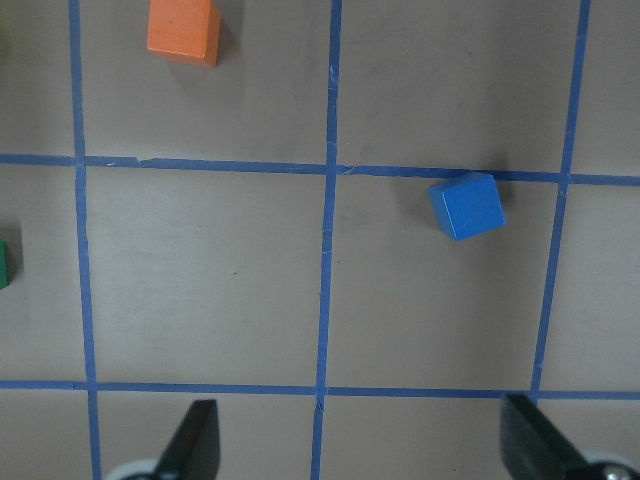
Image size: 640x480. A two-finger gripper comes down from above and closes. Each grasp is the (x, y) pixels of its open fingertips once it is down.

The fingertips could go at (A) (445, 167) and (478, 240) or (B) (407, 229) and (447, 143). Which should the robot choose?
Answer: A

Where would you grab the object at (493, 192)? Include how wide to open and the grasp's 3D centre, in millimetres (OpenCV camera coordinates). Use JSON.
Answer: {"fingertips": [[425, 227], [500, 183]], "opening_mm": 83, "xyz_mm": [136, -34, 450]}

